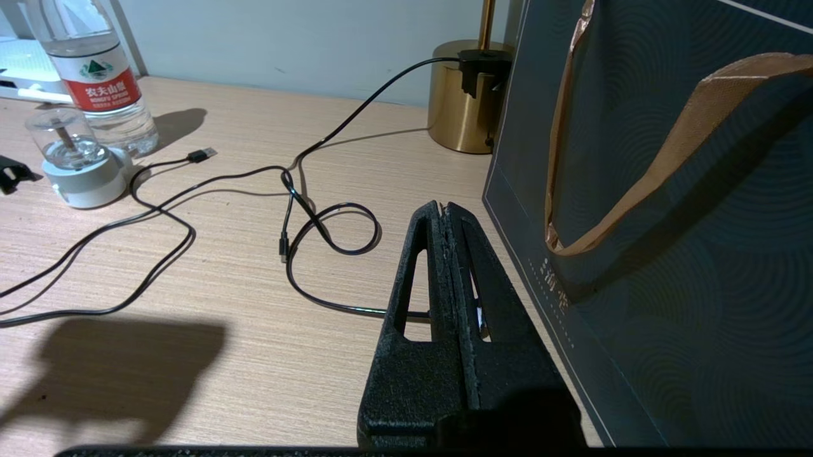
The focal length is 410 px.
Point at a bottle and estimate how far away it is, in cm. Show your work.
Location: (72, 27)
Edge pixels: (68, 88), (124, 55)
Size in pixels = sqrt((124 - 68)^2 + (88 - 55)^2) = 65 px
Physical size: about 6.2 cm
Depth = focal length * physical size / size in pixels = 410 * 6.2 / 65 = 39.1 cm
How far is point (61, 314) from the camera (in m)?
0.314
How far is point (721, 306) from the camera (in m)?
0.173
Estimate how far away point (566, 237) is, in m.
0.282
